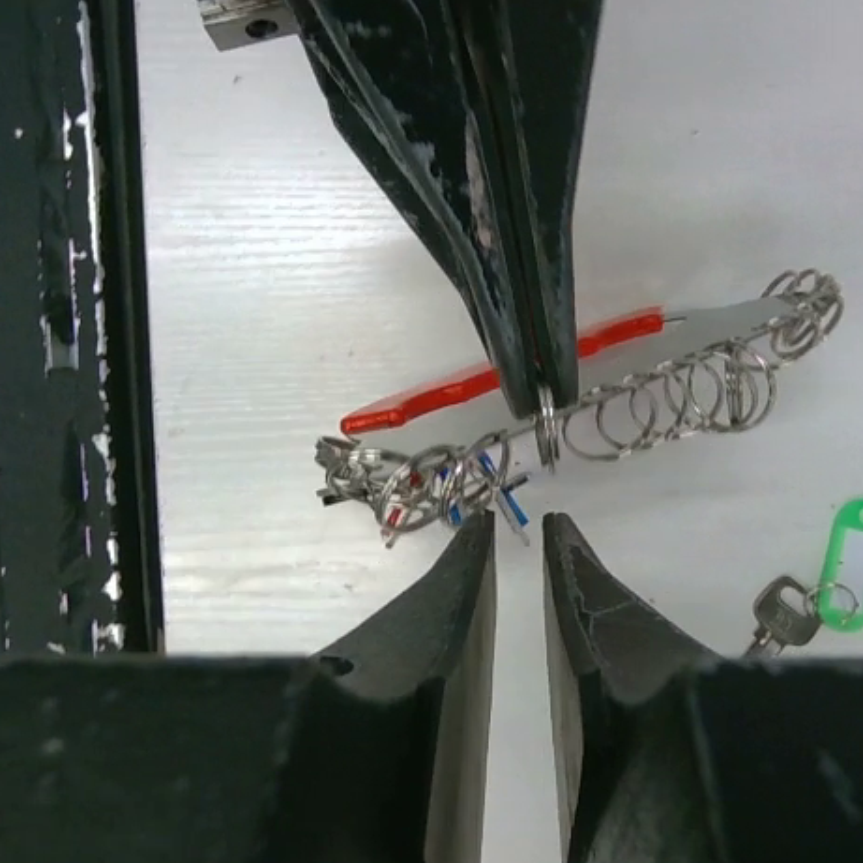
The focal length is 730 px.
Sweeping your gaze from the left side of the picture, which of the green-tagged key at 860,540 or the red handle would you notice earlier?
Answer: the red handle
If someone named the wrong side of the green-tagged key at 860,540 for the red handle from the camera's view, which side would the error say: right or left?
Answer: right
If detections are sorted by top-left-origin y in descending order, which comes first, the red handle or the green-tagged key at 860,540?
Answer: the green-tagged key
